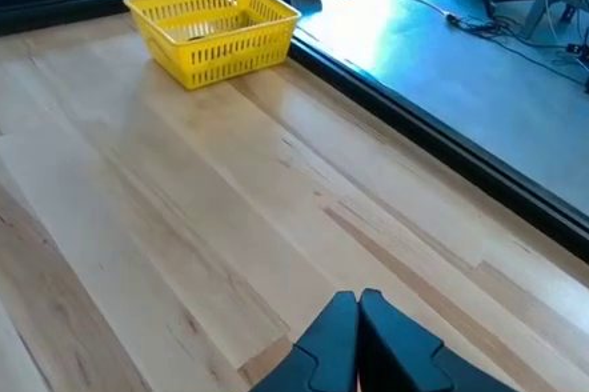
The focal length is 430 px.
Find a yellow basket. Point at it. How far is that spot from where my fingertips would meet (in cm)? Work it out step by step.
Where the fingertips would meet: at (362, 308), depth ≈ 10.9 cm
Yellow basket: at (203, 56), depth ≈ 42.4 cm
Ahead = object depth - fingertip depth = 42.4 - 10.9 = 31.5 cm
Right of the fingertips ≈ -12.6 cm
Down from the fingertips ≈ -19.4 cm
Straight-line distance = sqrt(ahead^2 + right^2 + down^2) = sqrt(31.5^2 + (-12.6)^2 + (-19.4)^2) = 39.1 cm
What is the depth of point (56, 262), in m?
0.294
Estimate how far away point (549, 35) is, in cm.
284.2
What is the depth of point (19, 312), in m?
0.267
